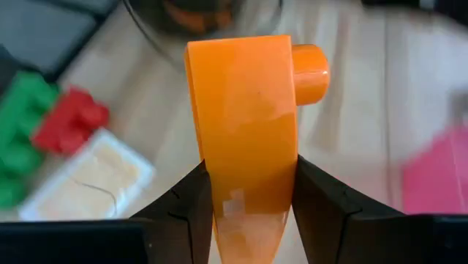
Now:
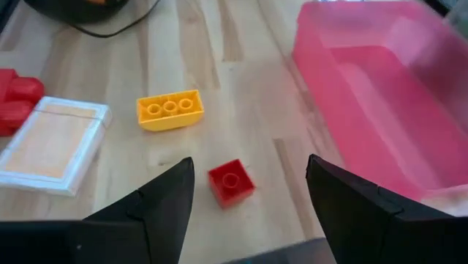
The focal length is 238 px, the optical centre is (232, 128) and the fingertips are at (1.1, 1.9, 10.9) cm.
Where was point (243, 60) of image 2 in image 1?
[336, 152]
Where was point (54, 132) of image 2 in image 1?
[94, 185]
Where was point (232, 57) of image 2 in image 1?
[323, 143]
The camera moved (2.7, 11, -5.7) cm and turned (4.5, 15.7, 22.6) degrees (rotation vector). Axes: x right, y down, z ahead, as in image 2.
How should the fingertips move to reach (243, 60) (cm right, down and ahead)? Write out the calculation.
In image 1: (336, 152)
Lens distortion: small
Corrected for the turn = (336, 152) rotated by (-4.5, -15.7, -22.6) degrees = (271, 141)
Disparity in y = 141 - 60 = 81 px
Pixels from centre = 141 - 128 = 13 px
Depth = (focal length × move down - pixels from centre × move ahead) / disparity = (238 × 11 - 13 × (-5.7)) / 81 = (2618 - (-74.1)) / 81 = 2692.1 / 81 = 33.2 cm
Right of the camera = (x - centre x) × depth / focal length = (243 - 232) × 33.2 / 238 = 1.5 cm
Down from the camera = (y - centre y) × depth / focal length = (60 - 128) × 33.2 / 238 = -9.5 cm
Offset = (right, down, depth) - fingertips = (1.5, -9.5, 33.2) - (1.1, 1.9, 10.9) = (0.4, -11.4, 22.3) cm
Would the fingertips close on that exact spot? no
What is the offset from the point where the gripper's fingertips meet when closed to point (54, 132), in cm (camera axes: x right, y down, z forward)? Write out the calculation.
In image 1: (94, 185)
Lens distortion: small
Corrected for the turn = (94, 185) rotated by (-4.5, -15.7, -22.6) degrees = (31, 297)
Disparity in y = 297 - 132 = 165 px
Pixels from centre = 297 - 128 = 169 px
Depth = (focal length × move down - pixels from centre × move ahead) / disparity = (238 × 11 - 169 × (-5.7)) / 165 = (2618 - (-963.3)) / 165 = 3581.3 / 165 = 21.7 cm
Right of the camera ≈ -16.5 cm
Down from the camera ≈ 0.3 cm
Offset = (right, down, depth) - fingertips = (-16.5, 0.3, 21.7) - (1.1, 1.9, 10.9) = (-17.6, -1.6, 10.8) cm
Would the fingertips close on that exact spot? no
